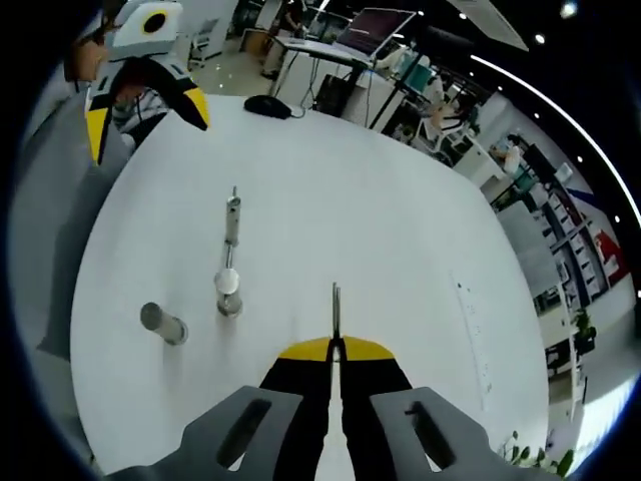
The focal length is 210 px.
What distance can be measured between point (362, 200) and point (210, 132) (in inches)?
11.73

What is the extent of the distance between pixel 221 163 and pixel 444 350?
1.409 feet

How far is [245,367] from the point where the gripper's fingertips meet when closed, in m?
0.100

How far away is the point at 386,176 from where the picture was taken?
1.412 feet

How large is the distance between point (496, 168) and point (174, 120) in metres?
3.853

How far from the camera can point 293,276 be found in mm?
229

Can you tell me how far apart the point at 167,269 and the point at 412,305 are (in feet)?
1.003

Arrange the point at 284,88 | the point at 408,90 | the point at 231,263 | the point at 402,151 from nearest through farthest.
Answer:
the point at 231,263
the point at 402,151
the point at 408,90
the point at 284,88

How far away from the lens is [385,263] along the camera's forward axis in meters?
0.295

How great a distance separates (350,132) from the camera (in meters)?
0.485

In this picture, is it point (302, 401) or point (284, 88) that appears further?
point (284, 88)

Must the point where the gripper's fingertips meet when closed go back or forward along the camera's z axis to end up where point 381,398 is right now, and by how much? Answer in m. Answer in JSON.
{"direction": "back", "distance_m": 0.073}

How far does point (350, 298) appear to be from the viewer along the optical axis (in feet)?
0.797

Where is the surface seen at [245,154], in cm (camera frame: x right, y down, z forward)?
(-13.6, -14.4, 29.8)

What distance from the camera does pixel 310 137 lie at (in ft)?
1.306

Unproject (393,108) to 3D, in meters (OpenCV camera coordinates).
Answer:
(0.611, -1.342, 1.721)

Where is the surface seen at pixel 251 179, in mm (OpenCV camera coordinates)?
(-111, -92, 276)

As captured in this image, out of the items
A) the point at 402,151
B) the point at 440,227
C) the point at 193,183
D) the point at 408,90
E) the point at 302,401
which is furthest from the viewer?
the point at 408,90

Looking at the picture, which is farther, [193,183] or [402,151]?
[402,151]

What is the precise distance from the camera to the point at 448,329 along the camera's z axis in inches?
10.98

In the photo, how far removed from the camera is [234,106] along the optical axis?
1.207 ft

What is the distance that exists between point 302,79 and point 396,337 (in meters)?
2.067

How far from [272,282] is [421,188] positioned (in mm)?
424

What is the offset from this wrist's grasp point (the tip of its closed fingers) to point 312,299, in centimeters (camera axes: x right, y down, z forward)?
(-2.3, -0.4, 9.8)

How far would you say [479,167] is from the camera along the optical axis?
8.306 ft

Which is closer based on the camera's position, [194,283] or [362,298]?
[194,283]

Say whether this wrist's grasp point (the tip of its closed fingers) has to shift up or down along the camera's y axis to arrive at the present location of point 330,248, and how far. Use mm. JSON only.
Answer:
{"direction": "up", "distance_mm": 58}
